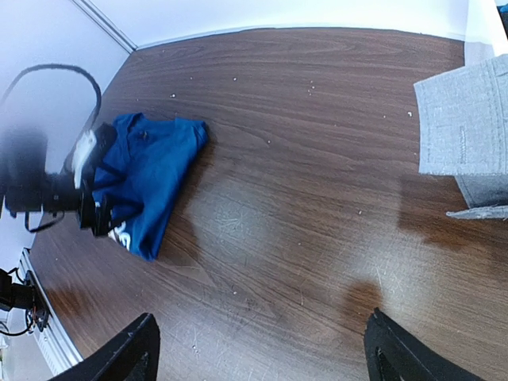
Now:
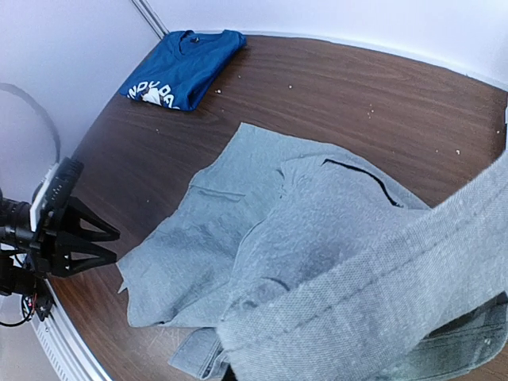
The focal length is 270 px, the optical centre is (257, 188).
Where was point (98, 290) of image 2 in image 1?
[81, 296]
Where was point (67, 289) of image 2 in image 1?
[61, 301]
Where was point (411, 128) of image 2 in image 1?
[355, 97]
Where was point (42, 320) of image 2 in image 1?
[41, 330]
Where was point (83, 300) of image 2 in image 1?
[71, 307]
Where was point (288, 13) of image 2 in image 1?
[232, 8]
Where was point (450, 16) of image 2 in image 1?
out of view
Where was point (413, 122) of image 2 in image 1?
[357, 91]
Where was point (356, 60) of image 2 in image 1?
[299, 40]
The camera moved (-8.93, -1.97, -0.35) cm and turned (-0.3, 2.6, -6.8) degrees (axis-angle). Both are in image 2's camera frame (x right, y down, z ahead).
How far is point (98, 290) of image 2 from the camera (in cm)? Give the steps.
Same point in image 1: (81, 296)
Lens distortion: too large to triangulate
Depth by eye: about 38.7 cm
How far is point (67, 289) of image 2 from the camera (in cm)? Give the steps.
Same point in image 1: (61, 301)
Lens distortion: too large to triangulate
Depth by eye: about 41.5 cm
